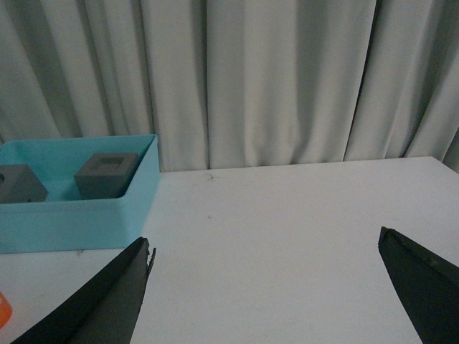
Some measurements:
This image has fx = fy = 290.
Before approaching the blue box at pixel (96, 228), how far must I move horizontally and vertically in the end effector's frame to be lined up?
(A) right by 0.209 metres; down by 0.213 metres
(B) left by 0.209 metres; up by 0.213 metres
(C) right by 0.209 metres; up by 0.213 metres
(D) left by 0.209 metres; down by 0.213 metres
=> (D)
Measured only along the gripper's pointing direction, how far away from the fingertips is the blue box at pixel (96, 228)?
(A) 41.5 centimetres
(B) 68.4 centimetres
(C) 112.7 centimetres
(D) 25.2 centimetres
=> (D)
